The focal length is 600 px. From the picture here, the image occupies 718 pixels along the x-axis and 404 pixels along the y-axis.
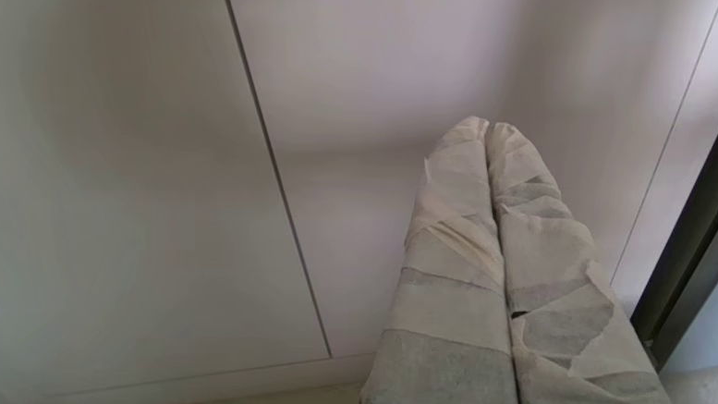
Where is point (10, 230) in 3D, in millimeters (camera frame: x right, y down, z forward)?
(-375, 29, 713)

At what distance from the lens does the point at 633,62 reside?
0.597m

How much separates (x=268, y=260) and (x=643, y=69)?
0.507 meters

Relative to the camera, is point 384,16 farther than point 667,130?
No

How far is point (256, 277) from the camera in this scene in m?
0.835

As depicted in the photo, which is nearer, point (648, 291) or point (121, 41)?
point (121, 41)

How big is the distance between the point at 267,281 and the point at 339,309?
0.130 metres

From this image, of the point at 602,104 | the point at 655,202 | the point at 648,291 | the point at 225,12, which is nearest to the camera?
the point at 225,12

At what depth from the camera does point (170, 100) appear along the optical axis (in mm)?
590

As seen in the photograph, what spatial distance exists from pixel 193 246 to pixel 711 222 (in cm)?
68.3

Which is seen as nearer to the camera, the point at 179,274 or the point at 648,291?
the point at 179,274

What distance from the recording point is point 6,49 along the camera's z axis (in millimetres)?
534

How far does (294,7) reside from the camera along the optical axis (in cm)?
52.2

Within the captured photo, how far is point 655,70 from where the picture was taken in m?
0.608

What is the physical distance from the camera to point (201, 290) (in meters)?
0.845

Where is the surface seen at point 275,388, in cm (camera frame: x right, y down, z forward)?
(-14.1, 32.5, 110.7)

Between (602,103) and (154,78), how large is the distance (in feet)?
1.491

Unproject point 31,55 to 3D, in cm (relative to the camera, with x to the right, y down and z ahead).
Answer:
(-27.2, -12.4, 54.1)

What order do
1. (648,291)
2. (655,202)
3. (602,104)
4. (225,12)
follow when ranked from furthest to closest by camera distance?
(648,291)
(655,202)
(602,104)
(225,12)

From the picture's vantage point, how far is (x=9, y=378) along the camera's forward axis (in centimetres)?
97.7

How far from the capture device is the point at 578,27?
0.559m

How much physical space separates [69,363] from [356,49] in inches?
27.22

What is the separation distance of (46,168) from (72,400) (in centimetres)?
56.9
